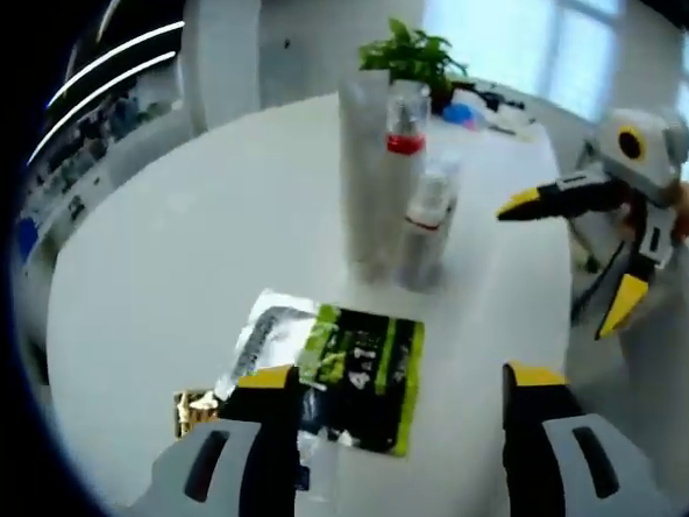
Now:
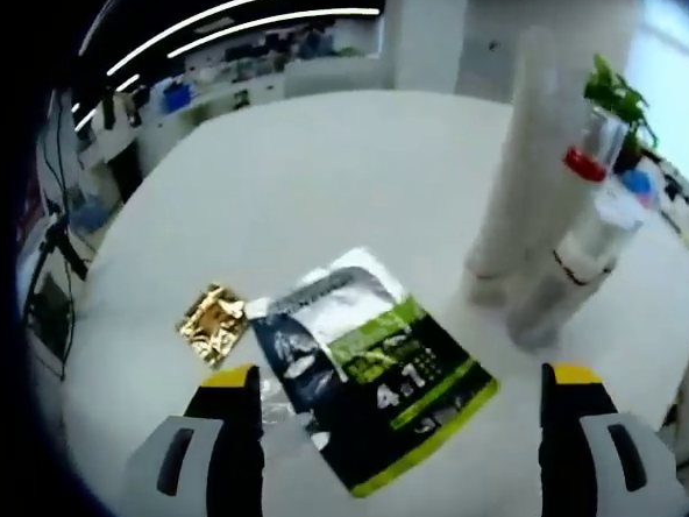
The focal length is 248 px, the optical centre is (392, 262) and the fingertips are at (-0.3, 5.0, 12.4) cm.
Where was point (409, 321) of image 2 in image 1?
[333, 321]
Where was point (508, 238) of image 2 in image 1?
[365, 226]
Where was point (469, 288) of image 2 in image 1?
[357, 272]
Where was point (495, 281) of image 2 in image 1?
[372, 257]
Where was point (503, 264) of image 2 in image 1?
[371, 243]
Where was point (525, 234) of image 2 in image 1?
[378, 215]
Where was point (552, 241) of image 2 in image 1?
[400, 210]
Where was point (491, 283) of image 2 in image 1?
[371, 260]
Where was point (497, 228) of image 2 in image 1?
[358, 221]
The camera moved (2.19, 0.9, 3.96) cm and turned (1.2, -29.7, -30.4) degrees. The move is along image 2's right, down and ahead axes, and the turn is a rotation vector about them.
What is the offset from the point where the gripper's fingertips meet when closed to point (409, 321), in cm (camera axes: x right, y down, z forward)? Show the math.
Same point in image 1: (333, 321)
Lens distortion: too large to triangulate
Depth by eye: about 17.4 cm
Right of the camera: about 1.2 cm
Down from the camera: about 4.3 cm
From the fingertips = (right, down, depth) - fingertips = (1.2, 4.3, 17.4) - (-0.3, 5.0, 12.4) = (1.5, -0.7, 5.0) cm
Between the fingers? no
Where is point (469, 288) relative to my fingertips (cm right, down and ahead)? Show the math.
Same point in image 1: (357, 272)
Lens distortion: too large to triangulate
Depth by eye: about 18.6 cm
Right of the camera: about 6.0 cm
Down from the camera: about 2.0 cm
From the fingertips = (right, down, depth) - fingertips = (6.0, 2.0, 18.6) - (-0.3, 5.0, 12.4) = (6.3, -3.0, 6.2) cm
Between the fingers? no
